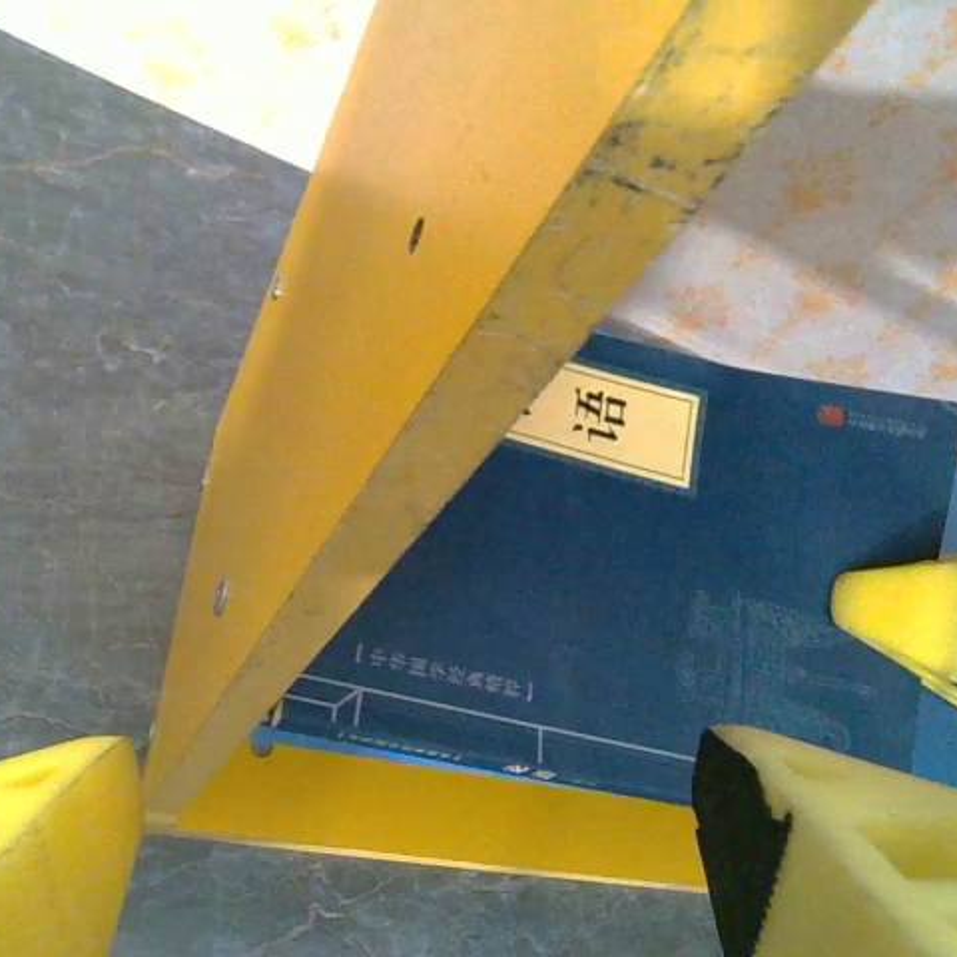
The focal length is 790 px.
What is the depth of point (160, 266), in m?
0.459
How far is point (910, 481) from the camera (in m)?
0.236
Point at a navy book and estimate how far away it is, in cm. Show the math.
Pixel: (613, 597)
Endpoints: (578, 784), (646, 345)
Size in pixels = √((646 − 578)² + (784 − 345)²) = 444 px
True size ≈ 13.2 cm
Depth = focal length × true size / size in pixels = 790 × 13.2 / 444 = 23.5 cm
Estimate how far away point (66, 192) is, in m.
0.460
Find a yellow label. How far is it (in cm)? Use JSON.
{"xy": [631, 427], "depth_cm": 23.6}
